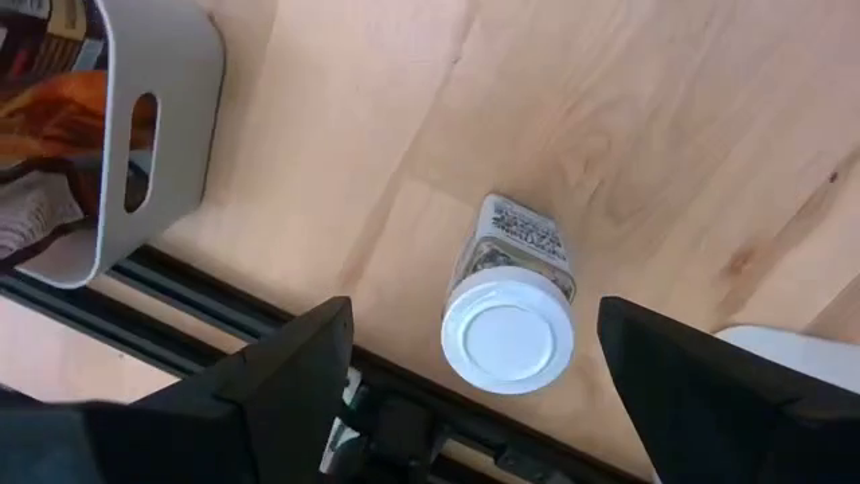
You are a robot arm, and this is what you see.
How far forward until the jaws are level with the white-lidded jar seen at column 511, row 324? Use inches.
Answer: 1.2 in
